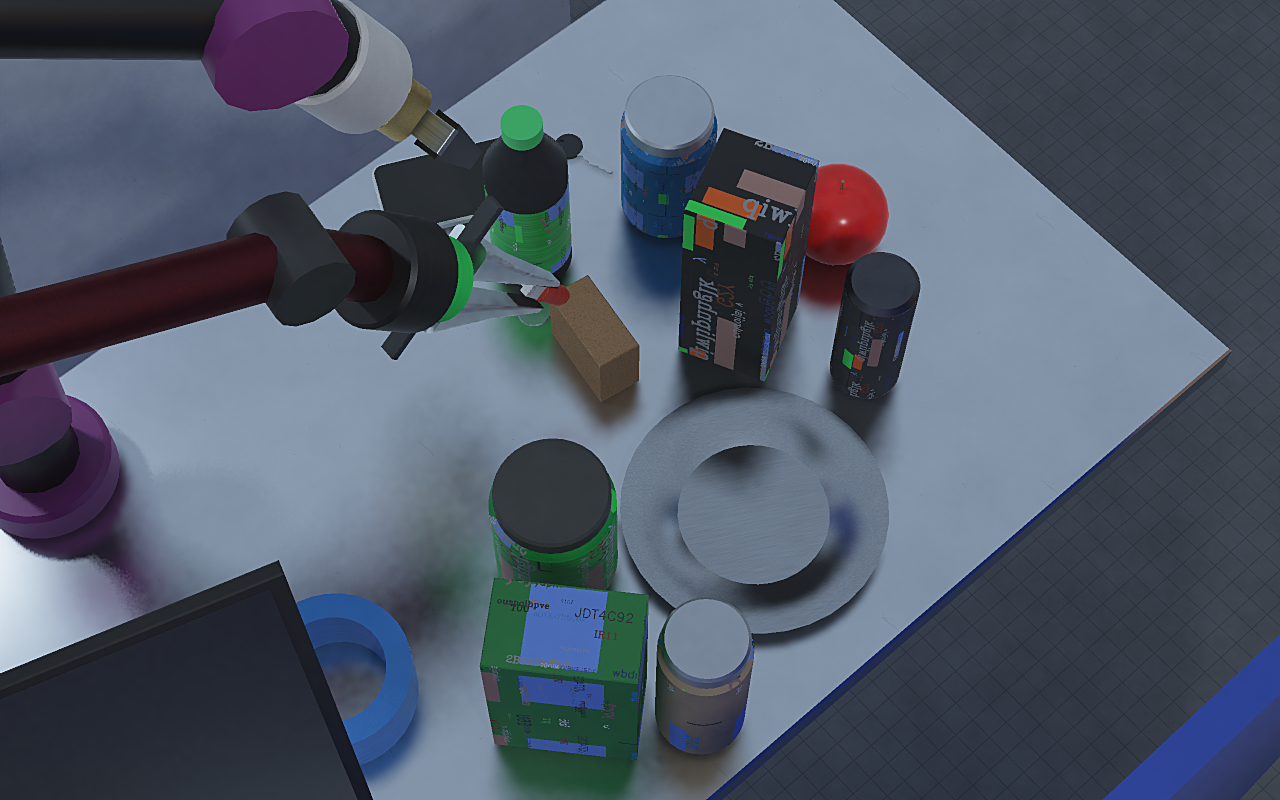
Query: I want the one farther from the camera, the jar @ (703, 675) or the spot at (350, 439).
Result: the spot at (350, 439)
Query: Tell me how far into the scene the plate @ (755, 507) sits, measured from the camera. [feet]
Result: around 5 ft
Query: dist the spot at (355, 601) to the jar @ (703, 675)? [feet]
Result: around 1 ft
